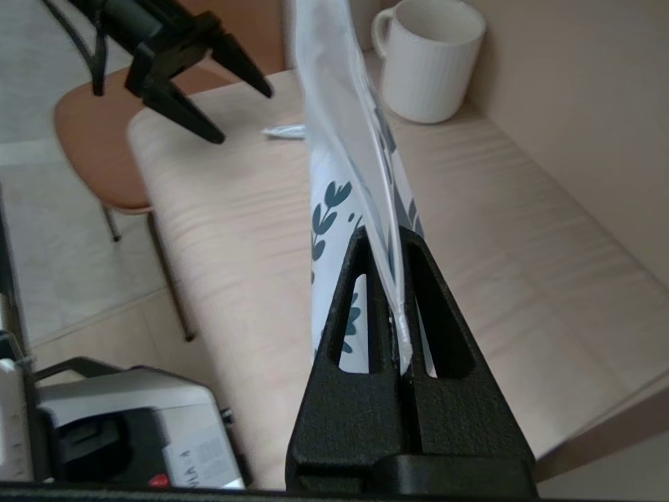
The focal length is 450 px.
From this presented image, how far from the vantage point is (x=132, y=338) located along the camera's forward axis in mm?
1185

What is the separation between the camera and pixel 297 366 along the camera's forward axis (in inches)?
12.91

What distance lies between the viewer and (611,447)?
263 millimetres

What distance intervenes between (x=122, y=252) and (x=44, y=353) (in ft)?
1.094

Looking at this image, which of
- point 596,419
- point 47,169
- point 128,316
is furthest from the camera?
point 47,169

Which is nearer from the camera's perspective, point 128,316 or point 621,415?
point 621,415

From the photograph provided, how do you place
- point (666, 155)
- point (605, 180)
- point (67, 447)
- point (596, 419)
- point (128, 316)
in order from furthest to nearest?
1. point (128, 316)
2. point (67, 447)
3. point (605, 180)
4. point (666, 155)
5. point (596, 419)

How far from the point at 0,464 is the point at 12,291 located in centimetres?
22.8

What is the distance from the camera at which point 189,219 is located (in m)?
0.407

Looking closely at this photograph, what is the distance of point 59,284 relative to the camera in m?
1.285

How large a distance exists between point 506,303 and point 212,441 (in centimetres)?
61.6

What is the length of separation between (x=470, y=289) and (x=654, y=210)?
16.7cm

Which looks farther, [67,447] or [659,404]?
[67,447]

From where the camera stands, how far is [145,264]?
4.325ft

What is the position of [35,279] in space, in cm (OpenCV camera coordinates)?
(-84.1, 8.2, 129.3)

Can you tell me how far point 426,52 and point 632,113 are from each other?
184mm

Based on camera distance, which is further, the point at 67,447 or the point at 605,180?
the point at 67,447

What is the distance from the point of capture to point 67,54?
195.6cm

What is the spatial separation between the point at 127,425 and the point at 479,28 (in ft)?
2.693

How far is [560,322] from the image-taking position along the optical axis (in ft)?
1.166

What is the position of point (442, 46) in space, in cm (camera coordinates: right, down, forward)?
(10.0, -18.9, 41.2)

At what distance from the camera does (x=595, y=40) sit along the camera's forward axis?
359 millimetres

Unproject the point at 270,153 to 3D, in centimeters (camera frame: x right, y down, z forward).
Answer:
(-6.2, -9.7, 45.1)
